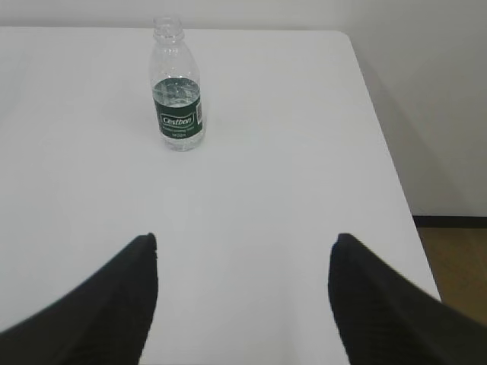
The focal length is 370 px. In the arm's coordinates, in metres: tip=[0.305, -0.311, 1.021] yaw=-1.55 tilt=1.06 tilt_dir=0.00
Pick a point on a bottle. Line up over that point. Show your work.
Bottle: pixel (177, 90)
Where the gripper would land: below the picture
Error right in the picture ≈ -0.062 m
Error up in the picture ≈ 0.280 m
Picture right, in the arm's axes = (cos(yaw), sin(yaw)) = (cos(-1.55), sin(-1.55)) = (0.021, -1.000)
Picture up, in the arm's axes = (-sin(yaw), cos(yaw)) = (1.000, 0.021)
Move = error right × picture right + error up × picture up = -0.062 × (0.021, -1.000) + 0.280 × (1.000, 0.021) = (0.279, 0.068) m
New position = tip + move = (0.305, -0.311) + (0.279, 0.068) = (0.584, -0.243) m
Length of the move = √(0.279² + 0.068²) = 0.287 m
Already lined up (within 0.02 m)? 0.287 ≥ 0.02, so no
